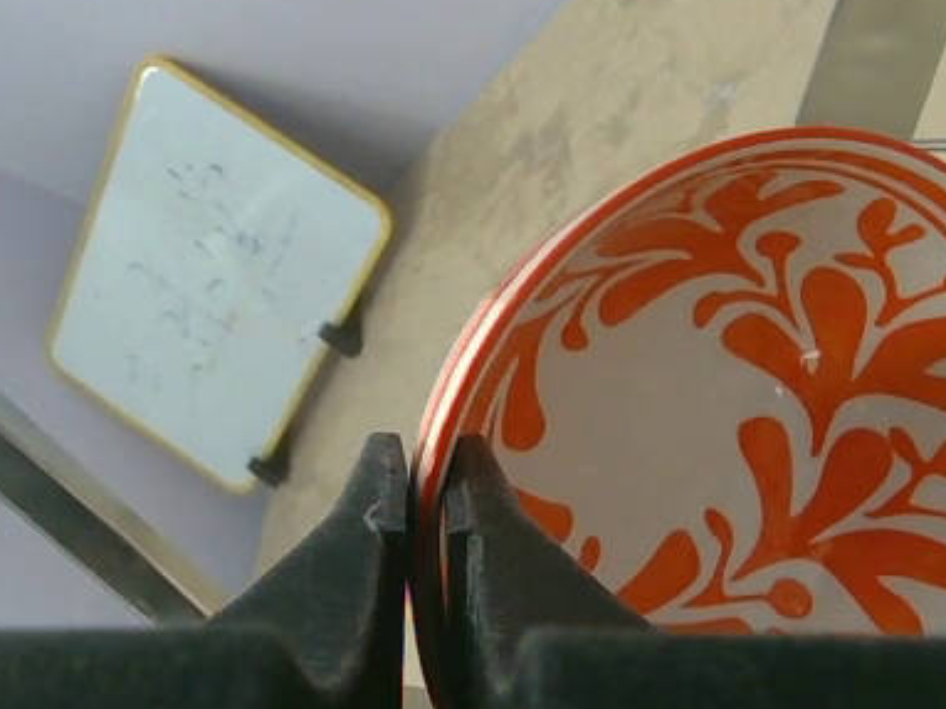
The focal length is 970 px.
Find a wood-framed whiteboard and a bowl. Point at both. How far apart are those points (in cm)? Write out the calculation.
Wood-framed whiteboard: pixel (226, 240), depth: about 70.8 cm
Bowl: pixel (774, 386), depth: about 16.6 cm
Offset across the image: about 22.8 cm
Depth offset = 70.8 - 16.6 = 54.2 cm
Distance = sqrt(offset across the image^2 + depth offset^2) = sqrt(22.8^2 + 54.2^2) = 58.8 cm
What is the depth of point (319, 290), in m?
0.70
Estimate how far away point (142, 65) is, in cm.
66.3
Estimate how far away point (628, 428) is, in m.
0.16
